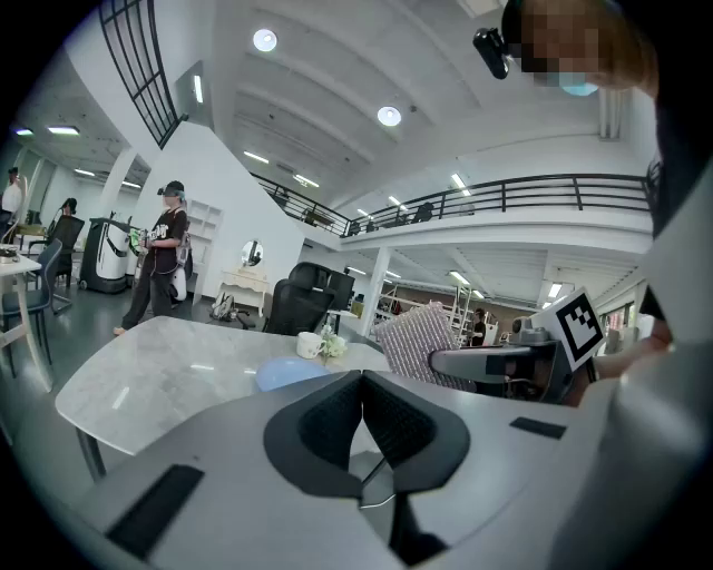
Check if the scrubber at (422,343) is closer to camera than the surface at (482,282). -> Yes.
Check if the surface at (213,369) is closer to camera than the plate at (292,373). -> Yes.
Check if the surface at (292,281) is closer to camera than the surface at (359,438). -> No.
